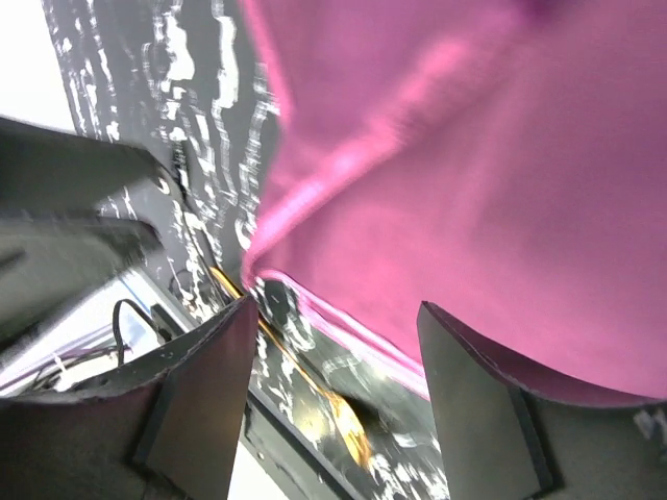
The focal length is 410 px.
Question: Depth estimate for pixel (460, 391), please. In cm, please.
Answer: Approximately 9.8 cm.

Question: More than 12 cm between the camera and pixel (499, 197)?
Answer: yes

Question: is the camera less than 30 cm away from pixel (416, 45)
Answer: yes

